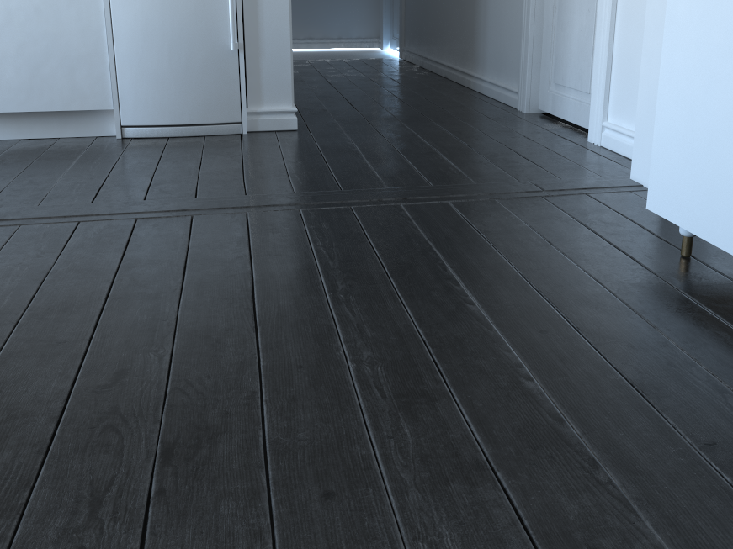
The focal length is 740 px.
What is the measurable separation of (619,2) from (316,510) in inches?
110

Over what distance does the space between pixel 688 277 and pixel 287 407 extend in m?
1.14

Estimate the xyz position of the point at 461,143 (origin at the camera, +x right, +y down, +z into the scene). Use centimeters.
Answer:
(45, -62, 346)

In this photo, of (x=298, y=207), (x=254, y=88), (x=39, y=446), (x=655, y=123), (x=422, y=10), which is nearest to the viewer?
(x=39, y=446)

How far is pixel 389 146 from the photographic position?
11.1 ft

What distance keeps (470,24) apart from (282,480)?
14.9 ft

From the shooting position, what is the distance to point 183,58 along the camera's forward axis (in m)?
3.46

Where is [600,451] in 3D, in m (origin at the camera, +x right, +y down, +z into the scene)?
(0.38, 0.29, 1.24)

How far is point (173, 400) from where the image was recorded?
139 centimetres

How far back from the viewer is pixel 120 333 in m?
1.64

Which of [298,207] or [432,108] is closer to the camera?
[298,207]

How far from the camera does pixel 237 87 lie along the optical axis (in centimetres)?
357

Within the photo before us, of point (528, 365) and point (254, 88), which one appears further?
point (254, 88)

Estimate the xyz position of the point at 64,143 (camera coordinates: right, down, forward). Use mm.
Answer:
(-1423, -618, 3470)

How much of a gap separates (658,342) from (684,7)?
2.81ft

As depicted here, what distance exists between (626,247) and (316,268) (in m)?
0.90

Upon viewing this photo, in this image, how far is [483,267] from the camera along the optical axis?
6.51 feet

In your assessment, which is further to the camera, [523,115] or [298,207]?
[523,115]

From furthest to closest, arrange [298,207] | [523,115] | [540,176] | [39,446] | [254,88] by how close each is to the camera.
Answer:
[523,115], [254,88], [540,176], [298,207], [39,446]

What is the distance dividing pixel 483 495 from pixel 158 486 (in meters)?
0.49

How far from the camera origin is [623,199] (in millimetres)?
2574

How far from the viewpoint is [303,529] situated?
3.56 feet

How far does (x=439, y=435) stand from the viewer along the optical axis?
50.7 inches
